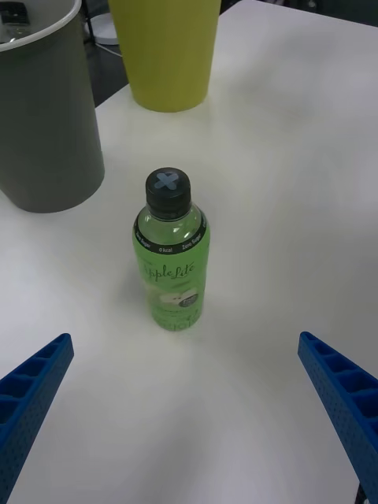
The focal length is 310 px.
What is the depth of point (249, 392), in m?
0.321
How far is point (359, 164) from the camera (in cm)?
51.2
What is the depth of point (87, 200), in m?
0.472
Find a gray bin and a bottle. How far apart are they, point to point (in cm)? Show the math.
Gray bin: at (50, 142), depth ≈ 37.0 cm
Bottle: at (171, 242), depth ≈ 22.4 cm
Difference across the image ≈ 19.7 cm
Depth difference = 37.0 - 22.4 = 14.6 cm
Distance = √(difference across the image² + depth difference²) = √(19.7² + 14.6²) = 24.5 cm
